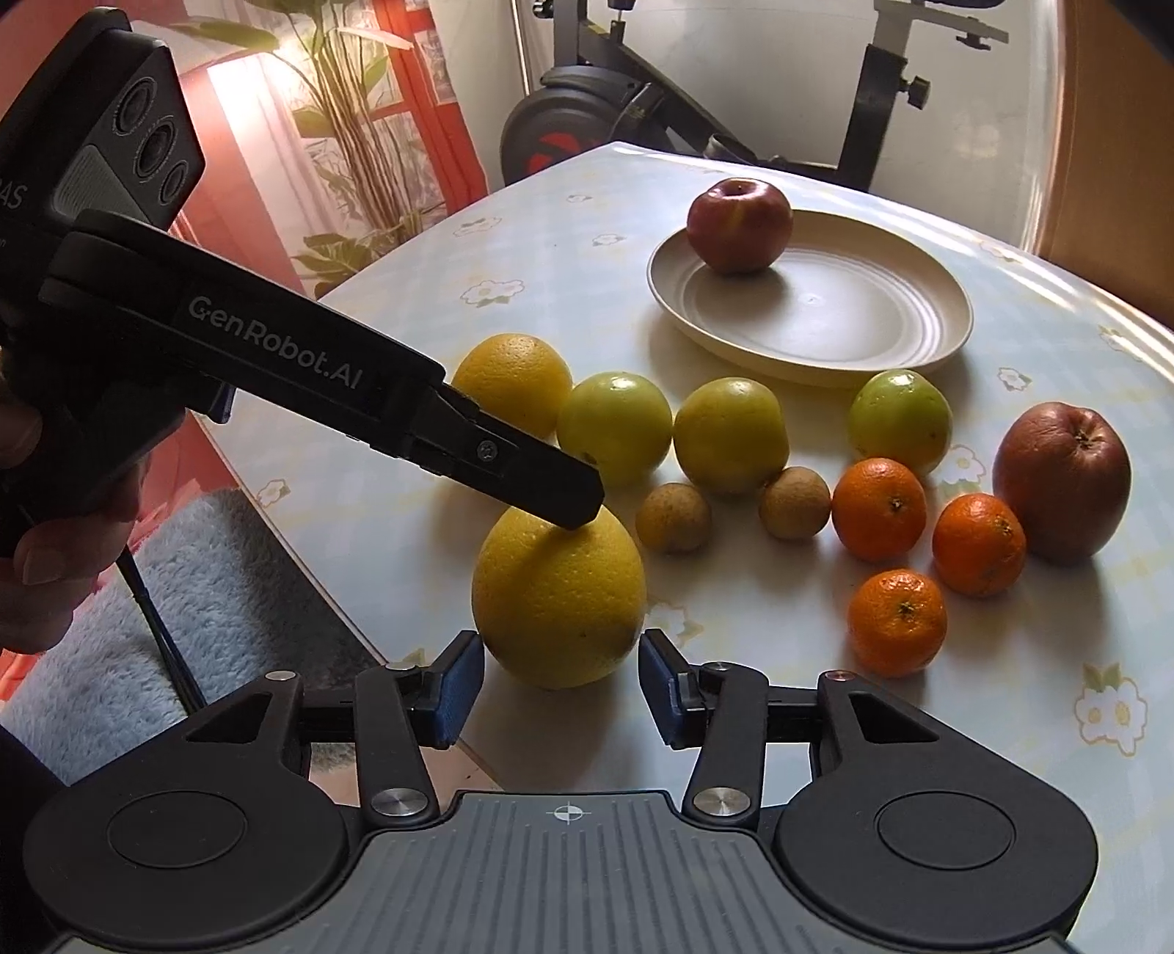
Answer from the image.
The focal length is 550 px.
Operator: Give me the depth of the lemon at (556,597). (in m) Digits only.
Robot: 0.130
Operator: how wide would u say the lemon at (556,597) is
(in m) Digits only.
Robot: 0.045
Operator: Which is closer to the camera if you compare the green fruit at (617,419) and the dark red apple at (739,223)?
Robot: green fruit
